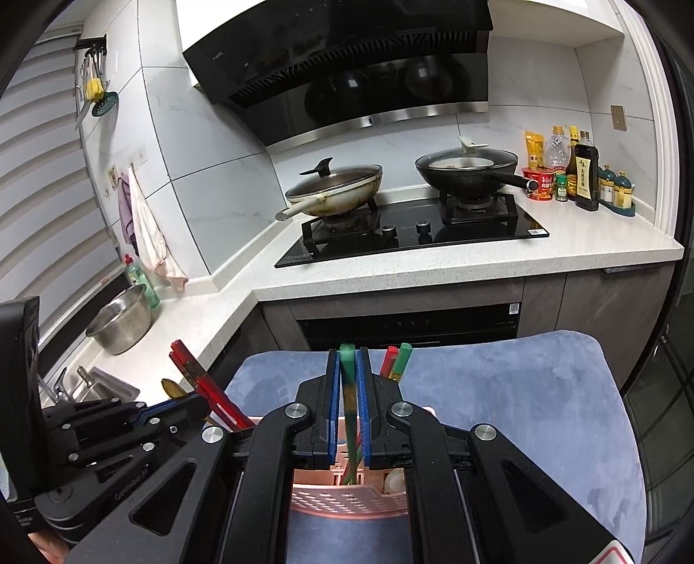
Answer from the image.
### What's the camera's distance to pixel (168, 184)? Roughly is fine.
About 0.57m

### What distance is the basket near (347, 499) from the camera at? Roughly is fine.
About 0.18m

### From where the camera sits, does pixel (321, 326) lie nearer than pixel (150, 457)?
Nope

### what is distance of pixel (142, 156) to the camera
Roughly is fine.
About 0.53m

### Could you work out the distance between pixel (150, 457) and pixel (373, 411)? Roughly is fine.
About 0.11m

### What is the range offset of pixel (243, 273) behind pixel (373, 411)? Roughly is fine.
About 0.72m

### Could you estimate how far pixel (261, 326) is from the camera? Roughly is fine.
About 0.72m

